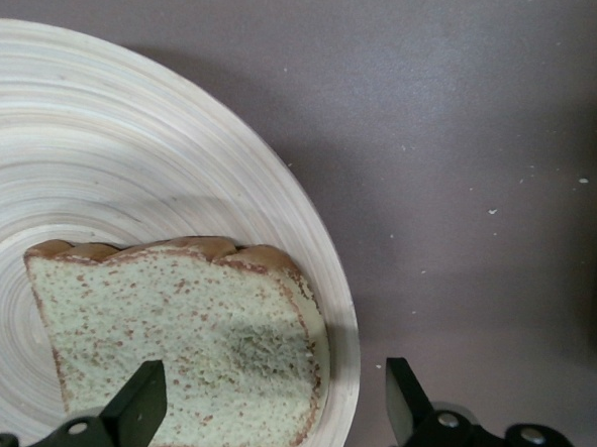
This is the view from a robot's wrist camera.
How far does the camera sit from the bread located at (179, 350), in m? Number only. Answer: 0.188
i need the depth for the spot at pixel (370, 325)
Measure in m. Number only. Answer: 0.223
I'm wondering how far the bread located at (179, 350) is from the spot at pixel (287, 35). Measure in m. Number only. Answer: 0.162
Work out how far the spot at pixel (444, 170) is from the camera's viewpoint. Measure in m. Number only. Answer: 0.203
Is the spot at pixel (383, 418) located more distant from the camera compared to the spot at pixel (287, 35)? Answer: yes
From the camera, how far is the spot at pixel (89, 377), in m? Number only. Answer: 0.203
